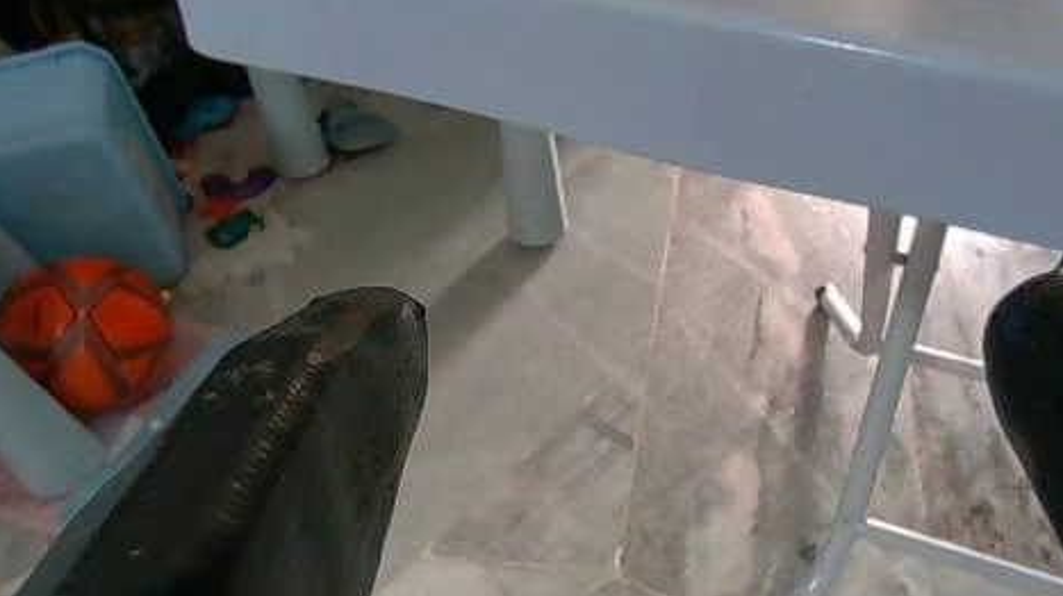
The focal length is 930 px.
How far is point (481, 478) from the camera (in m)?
1.04
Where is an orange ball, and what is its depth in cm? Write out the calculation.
Location: (85, 321)
Opposite edges: (32, 274), (152, 385)
Span in pixels = √((152 − 32)² + (385 − 274)²) = 163 px
Actual span ≈ 17.4 cm
Distance from the camera = focal length × actual span / span in pixels = 930 × 17.4 / 163 = 99.3 cm
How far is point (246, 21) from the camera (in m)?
0.27
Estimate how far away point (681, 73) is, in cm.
22.3
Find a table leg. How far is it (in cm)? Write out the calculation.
Location: (529, 151)
Opposite edges: (506, 186), (561, 181)
Span in pixels = √((561 − 506)² + (186 − 181)²) = 55 px
Actual span ≈ 7.4 cm
Distance from the camera = focal length × actual span / span in pixels = 930 × 7.4 / 55 = 125.1 cm
